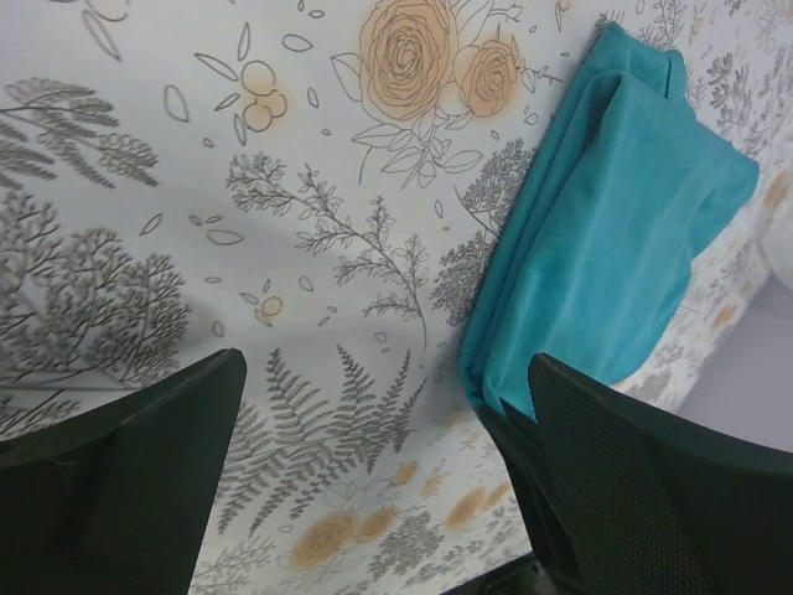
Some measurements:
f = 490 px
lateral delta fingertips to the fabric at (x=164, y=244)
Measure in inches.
Just about 2.4 in left.

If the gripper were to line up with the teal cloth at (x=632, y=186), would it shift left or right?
For the teal cloth at (x=632, y=186), it's right.

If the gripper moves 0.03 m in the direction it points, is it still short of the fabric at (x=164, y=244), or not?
No

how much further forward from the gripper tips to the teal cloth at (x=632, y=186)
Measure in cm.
I'd say 10.4 cm.

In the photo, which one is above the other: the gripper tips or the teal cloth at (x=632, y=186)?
The teal cloth at (x=632, y=186) appears above the gripper tips in the photo.

